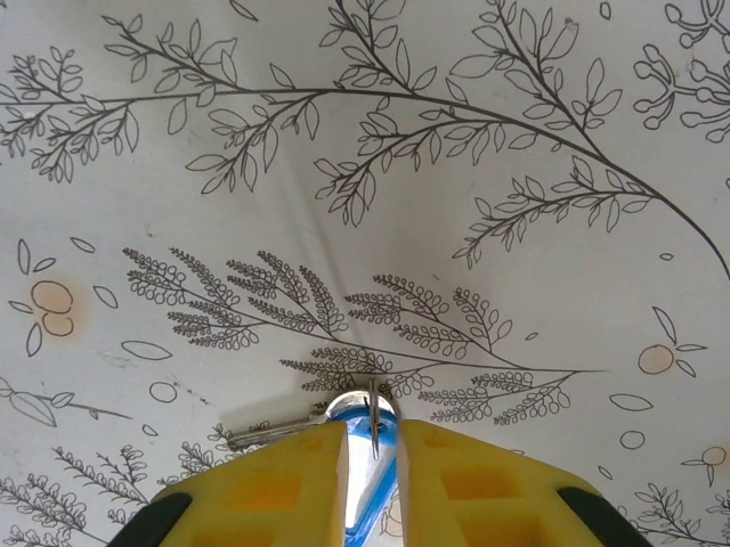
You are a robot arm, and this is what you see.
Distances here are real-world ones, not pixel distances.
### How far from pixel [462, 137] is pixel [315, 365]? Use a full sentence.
Pixel [315, 365] and pixel [462, 137] are 6.0 cm apart.

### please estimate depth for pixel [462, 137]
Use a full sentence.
The range from the camera to pixel [462, 137] is 9.0 cm.

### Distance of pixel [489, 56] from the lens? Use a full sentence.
Along the camera's viewing axis, pixel [489, 56] is 8.6 cm out.

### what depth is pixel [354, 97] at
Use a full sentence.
The camera sees pixel [354, 97] at a depth of 8.8 cm.

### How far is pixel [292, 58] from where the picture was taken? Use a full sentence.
The camera sees pixel [292, 58] at a depth of 8.5 cm.

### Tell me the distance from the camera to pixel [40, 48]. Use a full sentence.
The photo places pixel [40, 48] at a depth of 8.4 cm.

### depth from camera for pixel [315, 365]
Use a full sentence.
In camera coordinates, pixel [315, 365] has a depth of 10.4 cm.

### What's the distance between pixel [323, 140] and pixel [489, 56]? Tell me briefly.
Straight-line distance, pixel [323, 140] to pixel [489, 56]: 3.6 cm.

